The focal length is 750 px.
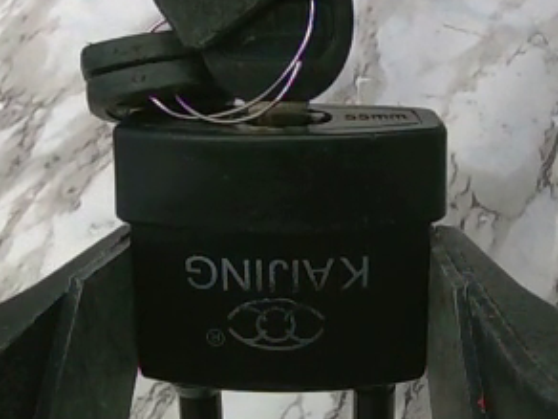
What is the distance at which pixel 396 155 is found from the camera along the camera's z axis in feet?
0.39

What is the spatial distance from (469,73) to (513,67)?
0.02 m

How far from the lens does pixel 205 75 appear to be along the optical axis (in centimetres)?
12.6

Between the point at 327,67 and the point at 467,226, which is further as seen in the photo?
the point at 467,226

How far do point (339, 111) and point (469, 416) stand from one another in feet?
0.19

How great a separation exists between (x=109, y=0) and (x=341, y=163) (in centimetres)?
32.2

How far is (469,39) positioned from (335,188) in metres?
0.24

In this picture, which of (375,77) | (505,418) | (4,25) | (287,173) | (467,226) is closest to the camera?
(505,418)

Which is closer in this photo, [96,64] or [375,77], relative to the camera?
[96,64]

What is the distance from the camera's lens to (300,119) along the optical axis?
0.416 ft

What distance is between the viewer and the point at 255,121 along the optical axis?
127mm

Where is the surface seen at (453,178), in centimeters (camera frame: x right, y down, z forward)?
(7.4, -1.3, 31.2)

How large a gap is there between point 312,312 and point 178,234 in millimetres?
26

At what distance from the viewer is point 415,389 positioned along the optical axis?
28.0 cm

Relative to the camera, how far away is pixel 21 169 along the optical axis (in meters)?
0.37

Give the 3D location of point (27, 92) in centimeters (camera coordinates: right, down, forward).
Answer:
(-13.0, -6.1, 39.1)

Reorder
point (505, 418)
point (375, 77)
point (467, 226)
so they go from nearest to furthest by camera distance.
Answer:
point (505, 418) < point (467, 226) < point (375, 77)

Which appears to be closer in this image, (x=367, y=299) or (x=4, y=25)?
(x=367, y=299)

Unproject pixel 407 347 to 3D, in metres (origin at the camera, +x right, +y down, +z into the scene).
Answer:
(0.023, 0.024, 0.132)

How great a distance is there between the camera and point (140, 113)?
133mm

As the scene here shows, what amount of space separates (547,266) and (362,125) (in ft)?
0.62

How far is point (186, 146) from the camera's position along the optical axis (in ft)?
0.40

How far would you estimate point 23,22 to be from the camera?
16.36 inches
